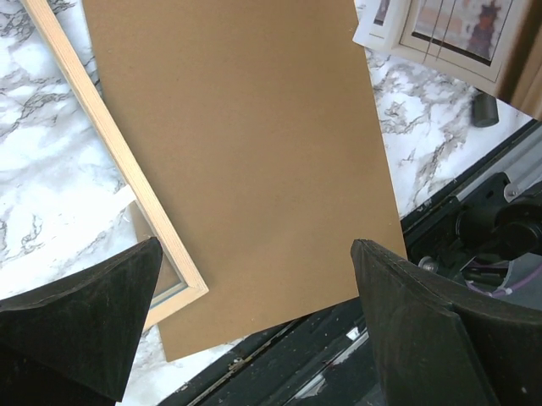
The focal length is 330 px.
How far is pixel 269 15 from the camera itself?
1.228ft

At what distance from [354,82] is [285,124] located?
0.11 metres

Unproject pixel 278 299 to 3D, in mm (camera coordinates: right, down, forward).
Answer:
(5, 101, 365)

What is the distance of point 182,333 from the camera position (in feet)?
1.09

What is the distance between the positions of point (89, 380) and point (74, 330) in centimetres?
1.8

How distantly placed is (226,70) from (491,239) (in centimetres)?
35.5

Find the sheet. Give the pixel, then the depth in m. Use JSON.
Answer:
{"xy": [236, 151], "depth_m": 0.357}

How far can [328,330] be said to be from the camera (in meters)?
0.39

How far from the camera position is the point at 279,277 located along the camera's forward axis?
0.37m

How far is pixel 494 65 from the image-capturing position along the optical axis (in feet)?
1.03

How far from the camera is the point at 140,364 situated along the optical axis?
1.062ft

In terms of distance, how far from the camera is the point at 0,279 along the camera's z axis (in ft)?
0.95

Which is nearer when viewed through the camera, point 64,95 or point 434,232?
point 64,95

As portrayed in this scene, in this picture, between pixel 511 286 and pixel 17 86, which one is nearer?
pixel 17 86

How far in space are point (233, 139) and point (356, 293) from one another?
0.23 metres

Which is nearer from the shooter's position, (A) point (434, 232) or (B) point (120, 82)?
(B) point (120, 82)

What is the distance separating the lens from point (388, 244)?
411 mm

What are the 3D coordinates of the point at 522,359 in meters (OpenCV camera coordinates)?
(0.040, 0.025, 0.053)
